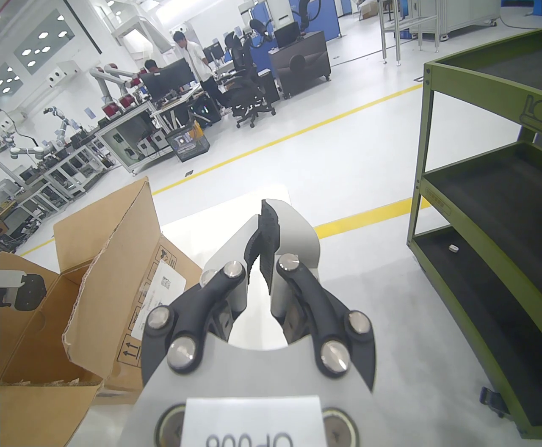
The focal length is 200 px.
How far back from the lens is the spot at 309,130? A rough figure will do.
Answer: 1.8 m.
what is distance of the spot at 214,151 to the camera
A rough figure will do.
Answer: 2.4 m.
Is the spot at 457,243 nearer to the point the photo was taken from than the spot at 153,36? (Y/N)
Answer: Y.
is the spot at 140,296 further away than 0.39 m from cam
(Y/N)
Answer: N.
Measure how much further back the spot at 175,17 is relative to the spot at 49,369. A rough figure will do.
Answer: 3.0 m.
